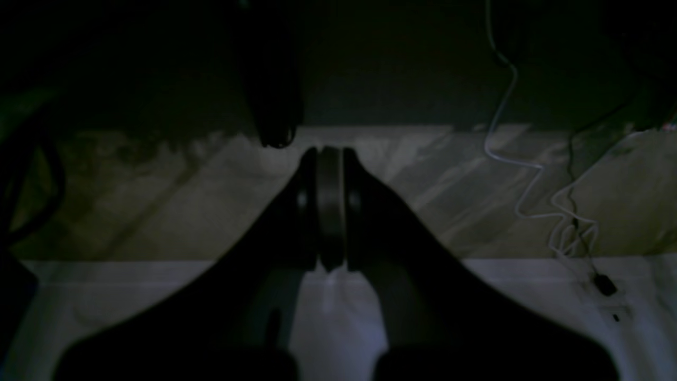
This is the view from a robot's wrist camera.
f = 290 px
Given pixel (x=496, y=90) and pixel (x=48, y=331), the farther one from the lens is pixel (x=48, y=331).
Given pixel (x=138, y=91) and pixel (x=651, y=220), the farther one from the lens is pixel (x=651, y=220).
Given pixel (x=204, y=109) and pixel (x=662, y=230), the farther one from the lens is pixel (x=662, y=230).
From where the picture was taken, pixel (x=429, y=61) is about 0.581 metres away.
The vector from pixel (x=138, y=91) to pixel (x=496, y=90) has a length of 0.783 metres.
